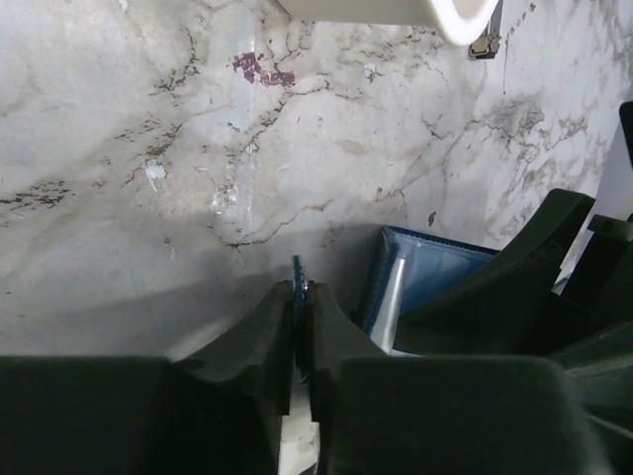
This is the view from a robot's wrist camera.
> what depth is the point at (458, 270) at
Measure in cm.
21.5
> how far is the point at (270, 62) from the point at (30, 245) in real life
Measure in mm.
91
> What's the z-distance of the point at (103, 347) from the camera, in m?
0.120
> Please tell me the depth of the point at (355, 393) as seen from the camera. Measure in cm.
3.3
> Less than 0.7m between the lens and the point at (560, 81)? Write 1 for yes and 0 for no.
1
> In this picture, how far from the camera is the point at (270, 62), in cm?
13.2
